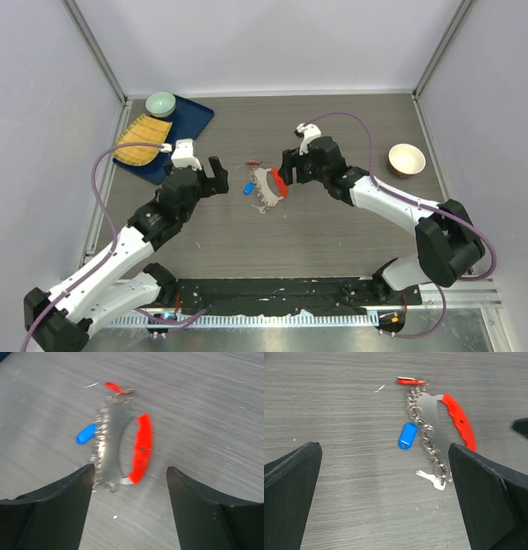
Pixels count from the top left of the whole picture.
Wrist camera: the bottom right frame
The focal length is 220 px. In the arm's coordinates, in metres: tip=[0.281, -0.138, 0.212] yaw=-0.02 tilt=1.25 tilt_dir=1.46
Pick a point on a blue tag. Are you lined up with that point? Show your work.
Blue tag: at (407, 435)
Where the gripper would land if it went straight down: (353, 479)
Offset right in the image ~ 0.083 m
Offset up in the image ~ 0.072 m
Image right, in the arm's axes = (cos(yaw), sin(yaw)) = (cos(-0.02), sin(-0.02)) = (1.000, -0.020)
Image up, in the arm's axes = (-sin(yaw), cos(yaw)) = (0.020, 1.000)
Move = offset right * image right + offset up * image up = 0.083 * (1.000, -0.020) + 0.072 * (0.020, 1.000) = (0.084, 0.070) m
Goal = tip + move = (0.281, -0.138) + (0.084, 0.070) = (0.365, -0.068) m
Distance to move = sqrt(0.084**2 + 0.070**2) = 0.109 m
Lined up (within 0.02 m)? 0.109 >= 0.02, so no
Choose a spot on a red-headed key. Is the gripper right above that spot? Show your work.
Red-headed key: at (409, 381)
Where the gripper would land if it went straight down: (353, 479)
Offset right in the image ~ 0.088 m
Offset up in the image ~ 0.169 m
Image right, in the arm's axes = (cos(yaw), sin(yaw)) = (cos(-0.02), sin(-0.02)) = (1.000, -0.020)
Image up, in the arm's axes = (-sin(yaw), cos(yaw)) = (0.020, 1.000)
Move = offset right * image right + offset up * image up = 0.088 * (1.000, -0.020) + 0.169 * (0.020, 1.000) = (0.091, 0.167) m
Goal = tip + move = (0.281, -0.138) + (0.091, 0.167) = (0.372, 0.029) m
Distance to move = sqrt(0.091**2 + 0.167**2) = 0.190 m
Lined up (within 0.02 m)? 0.190 >= 0.02, so no
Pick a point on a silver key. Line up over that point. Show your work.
Silver key: at (431, 478)
Where the gripper would land if it went straight down: (353, 479)
Offset right in the image ~ 0.125 m
Offset up in the image ~ 0.003 m
Image right, in the arm's axes = (cos(yaw), sin(yaw)) = (cos(-0.02), sin(-0.02)) = (1.000, -0.020)
Image up, in the arm's axes = (-sin(yaw), cos(yaw)) = (0.020, 1.000)
Move = offset right * image right + offset up * image up = 0.125 * (1.000, -0.020) + 0.003 * (0.020, 1.000) = (0.125, 0.001) m
Goal = tip + move = (0.281, -0.138) + (0.125, 0.001) = (0.406, -0.137) m
Distance to move = sqrt(0.125**2 + 0.001**2) = 0.125 m
Lined up to begin with (within 0.02 m)? 0.125 >= 0.02, so no
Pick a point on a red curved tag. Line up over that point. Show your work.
Red curved tag: at (460, 423)
Where the gripper would land if it went straight down: (353, 479)
Offset right in the image ~ 0.183 m
Offset up in the image ~ 0.100 m
Image right, in the arm's axes = (cos(yaw), sin(yaw)) = (cos(-0.02), sin(-0.02)) = (1.000, -0.020)
Image up, in the arm's axes = (-sin(yaw), cos(yaw)) = (0.020, 1.000)
Move = offset right * image right + offset up * image up = 0.183 * (1.000, -0.020) + 0.100 * (0.020, 1.000) = (0.185, 0.096) m
Goal = tip + move = (0.281, -0.138) + (0.185, 0.096) = (0.466, -0.042) m
Distance to move = sqrt(0.185**2 + 0.096**2) = 0.208 m
Lined up to begin with (within 0.02 m)? 0.208 >= 0.02, so no
